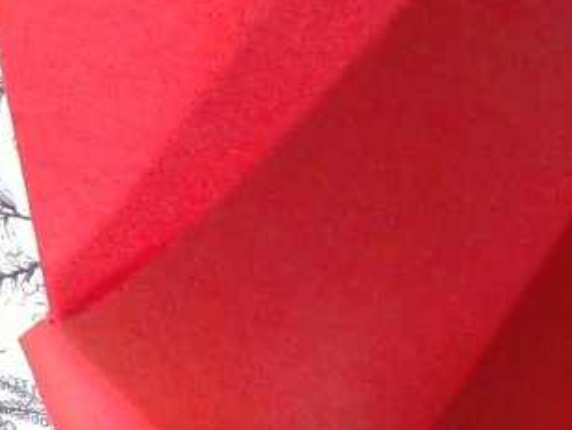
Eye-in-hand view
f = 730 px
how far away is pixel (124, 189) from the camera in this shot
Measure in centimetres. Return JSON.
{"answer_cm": 8.2}
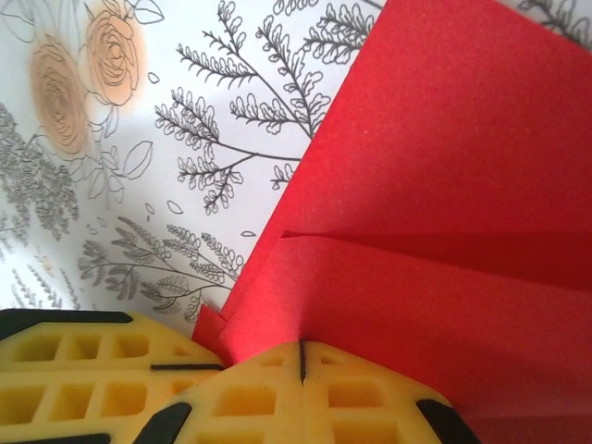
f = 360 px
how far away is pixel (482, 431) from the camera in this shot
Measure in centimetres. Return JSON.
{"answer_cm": 6.7}
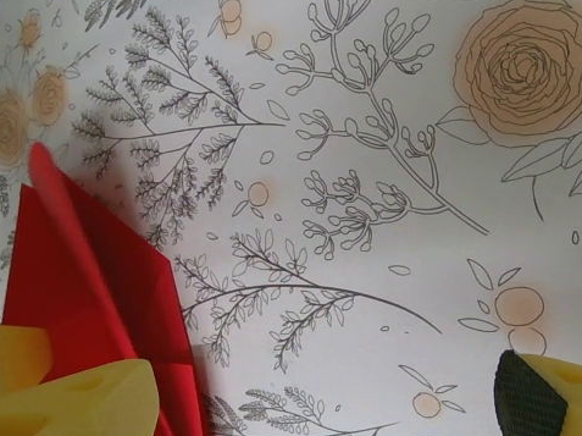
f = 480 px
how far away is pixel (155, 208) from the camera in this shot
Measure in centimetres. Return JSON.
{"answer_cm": 20.5}
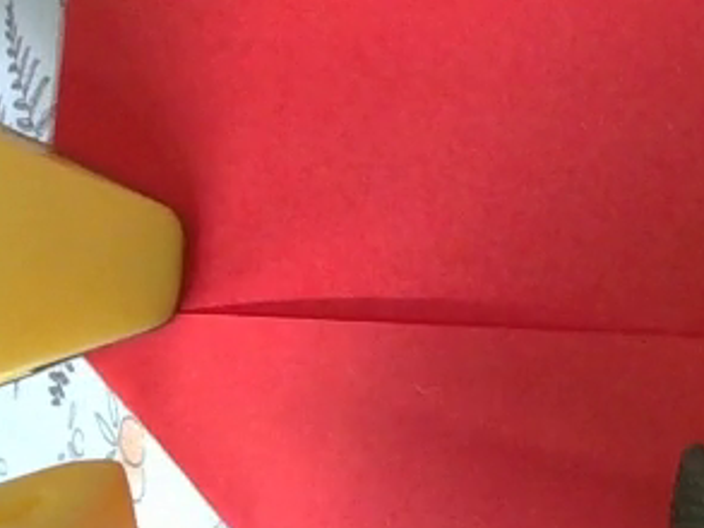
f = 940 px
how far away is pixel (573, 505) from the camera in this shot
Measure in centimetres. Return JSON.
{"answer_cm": 10.9}
